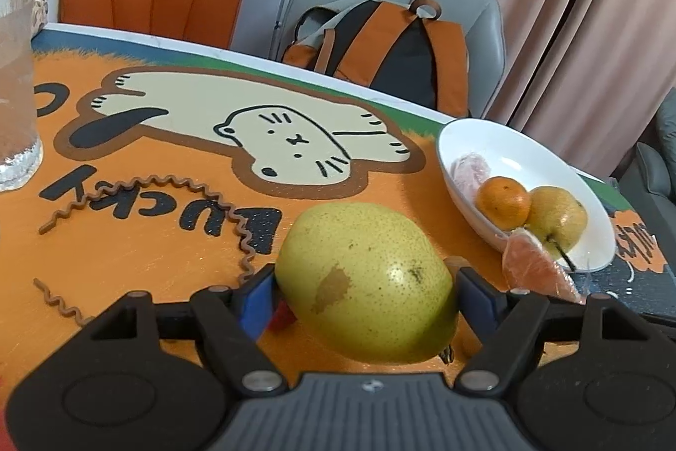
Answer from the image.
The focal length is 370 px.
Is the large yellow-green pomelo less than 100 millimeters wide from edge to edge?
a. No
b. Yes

b

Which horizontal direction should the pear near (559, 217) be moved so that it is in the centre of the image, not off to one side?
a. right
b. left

b

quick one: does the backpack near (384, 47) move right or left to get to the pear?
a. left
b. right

b

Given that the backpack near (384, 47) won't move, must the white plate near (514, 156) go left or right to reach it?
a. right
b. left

b

